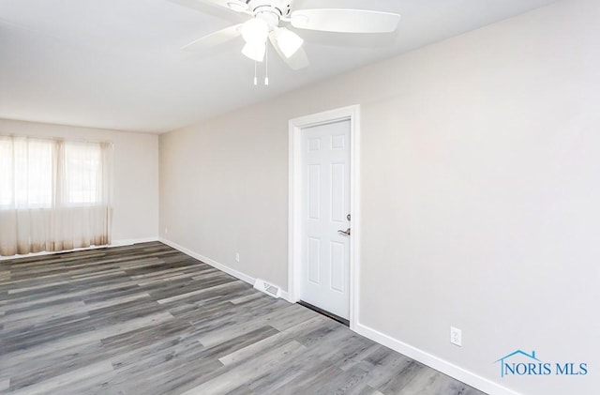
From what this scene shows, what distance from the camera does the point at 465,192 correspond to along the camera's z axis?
2205 mm

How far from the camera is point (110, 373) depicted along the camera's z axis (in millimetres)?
2268

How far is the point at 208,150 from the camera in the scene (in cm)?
525

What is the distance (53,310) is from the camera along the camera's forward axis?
3359 millimetres

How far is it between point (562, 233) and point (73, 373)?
344cm

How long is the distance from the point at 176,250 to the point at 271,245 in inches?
123

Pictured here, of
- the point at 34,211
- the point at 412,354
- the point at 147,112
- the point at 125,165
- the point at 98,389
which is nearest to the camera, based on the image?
the point at 98,389

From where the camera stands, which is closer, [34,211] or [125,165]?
[34,211]

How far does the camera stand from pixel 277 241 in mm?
3852

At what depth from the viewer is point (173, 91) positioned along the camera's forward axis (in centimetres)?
363

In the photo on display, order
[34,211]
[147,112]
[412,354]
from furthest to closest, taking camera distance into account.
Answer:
[34,211], [147,112], [412,354]

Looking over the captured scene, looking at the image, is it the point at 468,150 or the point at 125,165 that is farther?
the point at 125,165

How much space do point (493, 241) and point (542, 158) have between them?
1.97ft

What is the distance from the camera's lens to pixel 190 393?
2.07m

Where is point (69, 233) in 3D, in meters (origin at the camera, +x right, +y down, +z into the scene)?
(-4.52, 0.70, 5.99)

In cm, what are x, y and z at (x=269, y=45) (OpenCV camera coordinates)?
(-24, -121, 242)

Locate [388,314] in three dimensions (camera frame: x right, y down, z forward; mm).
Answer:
(780, 1032, 2688)

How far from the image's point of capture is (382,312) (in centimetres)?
273

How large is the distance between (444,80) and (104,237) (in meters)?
6.77

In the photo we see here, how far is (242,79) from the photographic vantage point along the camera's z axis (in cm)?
320

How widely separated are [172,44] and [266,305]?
2.78m

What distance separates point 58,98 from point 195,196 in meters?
2.45

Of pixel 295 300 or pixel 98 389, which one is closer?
pixel 98 389
